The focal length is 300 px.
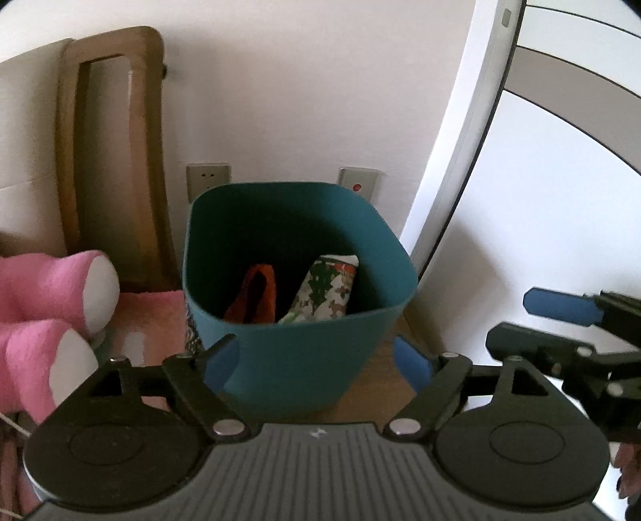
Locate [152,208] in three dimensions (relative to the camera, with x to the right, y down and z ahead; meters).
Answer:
(-0.249, -0.089, 0.395)

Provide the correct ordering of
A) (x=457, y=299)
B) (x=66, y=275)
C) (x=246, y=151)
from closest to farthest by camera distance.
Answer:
(x=66, y=275) < (x=246, y=151) < (x=457, y=299)

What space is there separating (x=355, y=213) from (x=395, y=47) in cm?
30.1

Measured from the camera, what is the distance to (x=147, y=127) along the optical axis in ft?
1.078

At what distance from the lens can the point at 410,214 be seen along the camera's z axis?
2.089 feet

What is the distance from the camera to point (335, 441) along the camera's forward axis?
0.183 feet

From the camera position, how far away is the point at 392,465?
0.048 m

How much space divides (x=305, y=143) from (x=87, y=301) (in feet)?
1.382

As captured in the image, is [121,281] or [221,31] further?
[121,281]

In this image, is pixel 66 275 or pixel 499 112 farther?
pixel 499 112

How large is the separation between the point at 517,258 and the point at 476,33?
0.461 meters

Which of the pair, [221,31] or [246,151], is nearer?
[221,31]

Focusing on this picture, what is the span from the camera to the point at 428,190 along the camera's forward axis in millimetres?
601

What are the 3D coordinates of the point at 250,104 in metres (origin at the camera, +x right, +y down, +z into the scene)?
(-0.105, -0.255, 0.412)

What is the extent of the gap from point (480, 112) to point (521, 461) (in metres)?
0.641

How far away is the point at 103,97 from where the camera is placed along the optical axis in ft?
0.931

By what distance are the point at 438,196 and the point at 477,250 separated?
0.156 metres

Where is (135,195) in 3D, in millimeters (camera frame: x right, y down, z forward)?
(-272, -108, 379)

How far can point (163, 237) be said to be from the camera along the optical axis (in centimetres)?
44.0

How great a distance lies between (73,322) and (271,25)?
19.80 inches

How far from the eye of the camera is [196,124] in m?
0.408

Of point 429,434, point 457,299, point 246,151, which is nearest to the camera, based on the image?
point 429,434

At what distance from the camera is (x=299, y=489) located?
4.2cm
